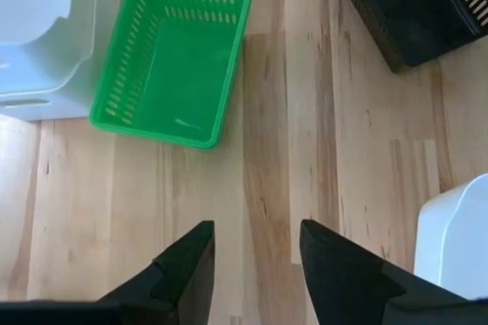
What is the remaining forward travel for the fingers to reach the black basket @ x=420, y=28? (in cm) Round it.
Close to 25 centimetres.

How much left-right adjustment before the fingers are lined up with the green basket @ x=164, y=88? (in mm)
83 millimetres to the left or so.

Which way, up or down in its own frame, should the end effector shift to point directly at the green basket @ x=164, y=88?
Shift up.

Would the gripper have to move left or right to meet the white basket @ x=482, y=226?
Right for the white basket @ x=482, y=226.

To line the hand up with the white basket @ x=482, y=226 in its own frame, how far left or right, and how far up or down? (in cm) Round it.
To line the gripper up with the white basket @ x=482, y=226 in its own frame, it should move 21 centimetres to the right and 8 centimetres down.

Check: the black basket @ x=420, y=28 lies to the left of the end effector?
No

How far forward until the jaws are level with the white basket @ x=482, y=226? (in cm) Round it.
Estimated 15 centimetres.

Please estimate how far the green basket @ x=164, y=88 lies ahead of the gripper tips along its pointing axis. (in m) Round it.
Looks like 0.26 metres.

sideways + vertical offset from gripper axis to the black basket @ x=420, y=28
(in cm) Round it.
Go 17 centimetres to the right and 9 centimetres up.

